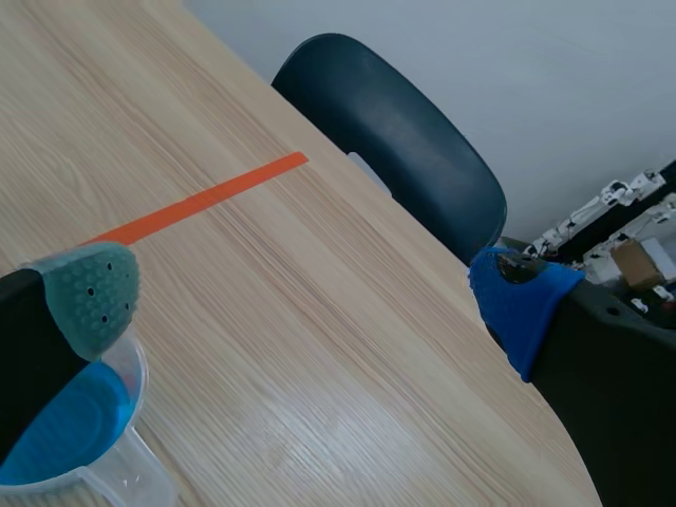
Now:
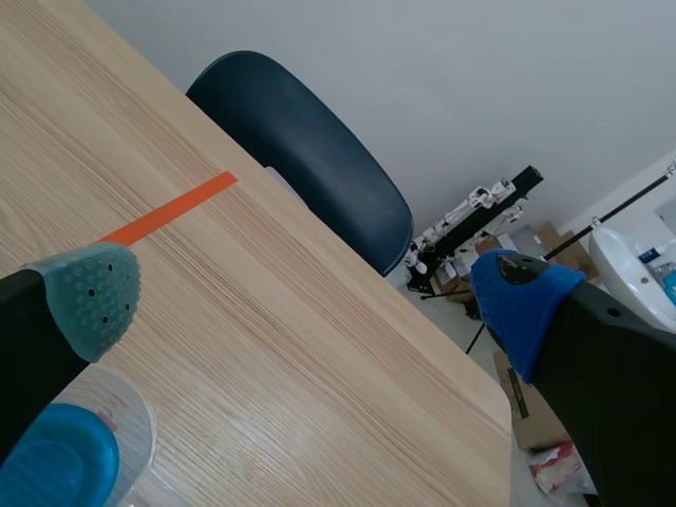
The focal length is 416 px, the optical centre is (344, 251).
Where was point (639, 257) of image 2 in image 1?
out of view
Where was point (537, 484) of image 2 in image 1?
out of view
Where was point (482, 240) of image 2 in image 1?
[619, 244]
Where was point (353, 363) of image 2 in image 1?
[418, 358]
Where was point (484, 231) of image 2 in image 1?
[622, 234]
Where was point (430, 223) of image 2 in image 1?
[552, 223]
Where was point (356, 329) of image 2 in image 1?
[427, 320]
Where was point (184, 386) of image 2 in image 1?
[219, 357]
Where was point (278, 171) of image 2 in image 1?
[361, 156]
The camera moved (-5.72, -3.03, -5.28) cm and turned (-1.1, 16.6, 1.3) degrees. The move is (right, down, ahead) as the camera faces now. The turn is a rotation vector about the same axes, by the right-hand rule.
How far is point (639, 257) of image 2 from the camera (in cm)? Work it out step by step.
In image 1: out of view, so can't triangulate
Depth by eye ≈ 196.8 cm
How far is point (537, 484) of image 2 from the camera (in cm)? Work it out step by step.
In image 1: out of view, so can't triangulate
Depth by eye ≈ 174.6 cm
